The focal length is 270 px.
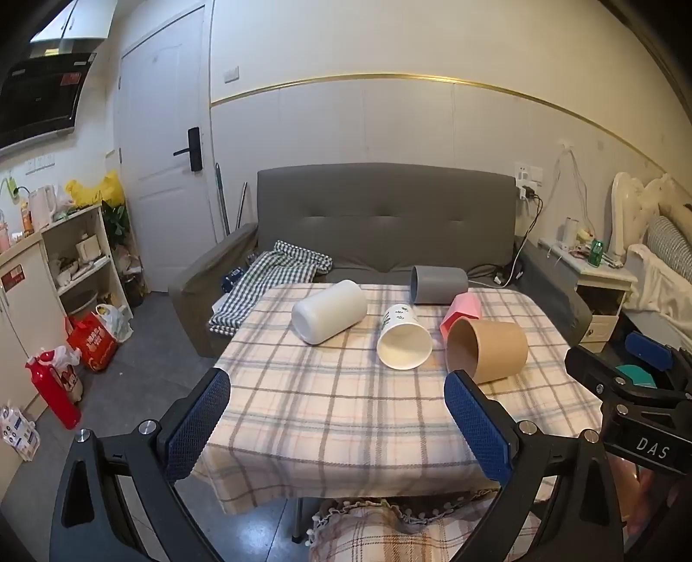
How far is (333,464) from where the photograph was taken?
0.744 feet

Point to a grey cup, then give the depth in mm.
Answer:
(439, 284), 449 mm

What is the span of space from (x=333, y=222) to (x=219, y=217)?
0.686m

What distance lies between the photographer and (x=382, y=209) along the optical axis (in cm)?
103.5

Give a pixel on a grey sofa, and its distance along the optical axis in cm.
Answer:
[385, 225], 105.2 cm

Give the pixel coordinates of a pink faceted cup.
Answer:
(460, 312)

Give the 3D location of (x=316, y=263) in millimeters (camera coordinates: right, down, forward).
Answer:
(-82, -136, 1075)

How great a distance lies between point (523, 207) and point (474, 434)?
4.350ft

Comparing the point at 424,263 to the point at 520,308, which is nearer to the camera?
the point at 520,308

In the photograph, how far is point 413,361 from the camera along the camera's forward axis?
344 millimetres

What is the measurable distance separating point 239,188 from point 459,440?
136.9 centimetres

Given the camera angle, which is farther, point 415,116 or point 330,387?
point 415,116

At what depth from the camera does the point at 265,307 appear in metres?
0.497

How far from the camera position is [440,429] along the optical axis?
252 millimetres

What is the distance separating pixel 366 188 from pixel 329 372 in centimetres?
87.6

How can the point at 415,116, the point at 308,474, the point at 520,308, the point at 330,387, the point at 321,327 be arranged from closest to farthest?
the point at 308,474 → the point at 330,387 → the point at 321,327 → the point at 520,308 → the point at 415,116

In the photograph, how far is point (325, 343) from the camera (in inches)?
15.74

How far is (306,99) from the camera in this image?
3.147ft

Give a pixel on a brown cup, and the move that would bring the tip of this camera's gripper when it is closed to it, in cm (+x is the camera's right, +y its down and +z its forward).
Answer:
(486, 350), offset (16.6, 2.5, 12.5)

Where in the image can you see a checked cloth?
(268, 281)

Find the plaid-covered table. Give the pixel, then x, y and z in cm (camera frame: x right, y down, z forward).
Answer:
(328, 415), at (-0.9, 13.6, 28.2)

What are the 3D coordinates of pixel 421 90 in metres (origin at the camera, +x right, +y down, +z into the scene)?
(0.365, -0.892, 0.853)

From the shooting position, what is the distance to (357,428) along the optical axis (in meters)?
0.264
